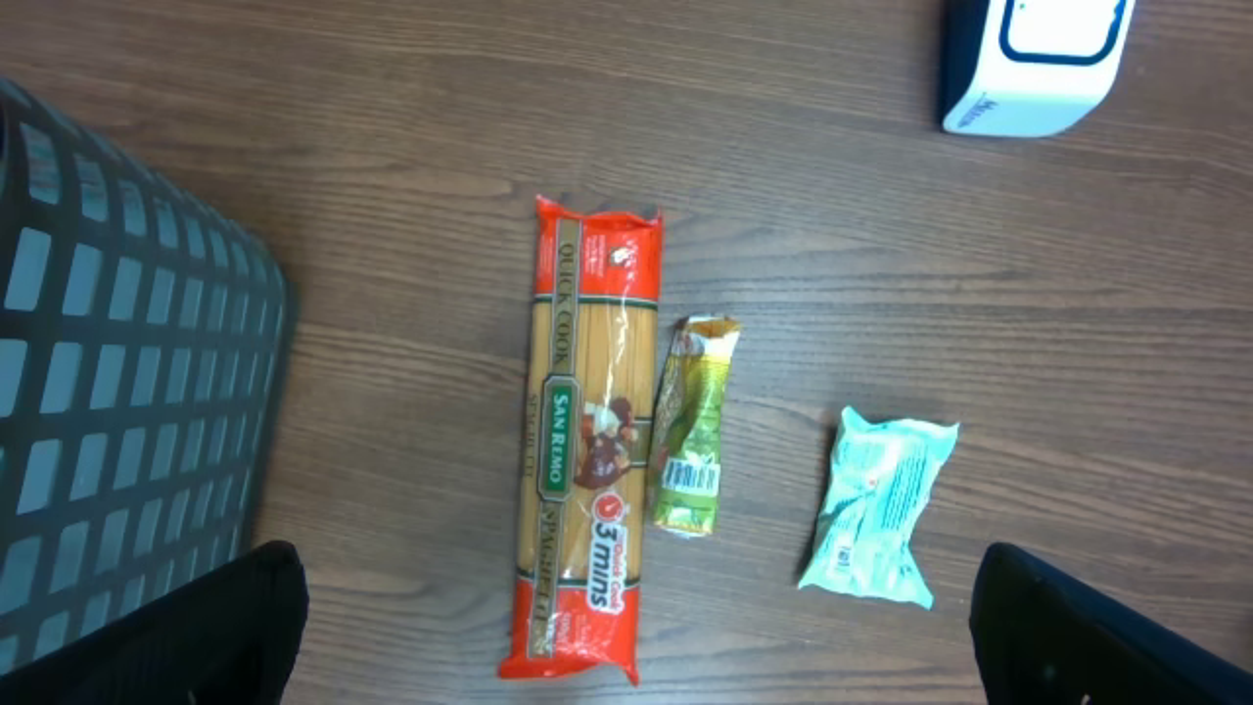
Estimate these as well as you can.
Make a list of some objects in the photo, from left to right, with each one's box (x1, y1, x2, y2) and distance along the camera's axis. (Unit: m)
1. gray plastic basket: [0, 78, 296, 674], 0.280 m
2. red spaghetti packet: [499, 198, 664, 685], 0.405 m
3. green yellow snack packet: [648, 317, 740, 537], 0.386 m
4. light blue packet: [799, 407, 959, 609], 0.422 m

